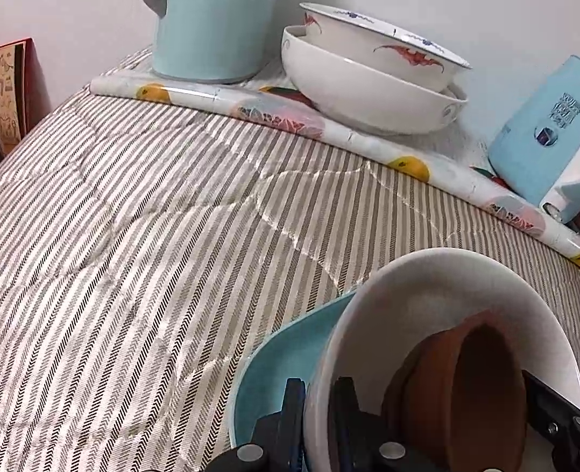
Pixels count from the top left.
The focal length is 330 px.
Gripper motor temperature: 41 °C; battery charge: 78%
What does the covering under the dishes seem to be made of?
Fabric
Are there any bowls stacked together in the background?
Yes, there are.
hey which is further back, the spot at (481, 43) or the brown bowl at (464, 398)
the spot at (481, 43)
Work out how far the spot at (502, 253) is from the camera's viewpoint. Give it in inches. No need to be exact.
10 inches
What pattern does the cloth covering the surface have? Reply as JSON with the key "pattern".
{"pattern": "striped"}
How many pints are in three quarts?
Six pints
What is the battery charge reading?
The battery charge is 78%.
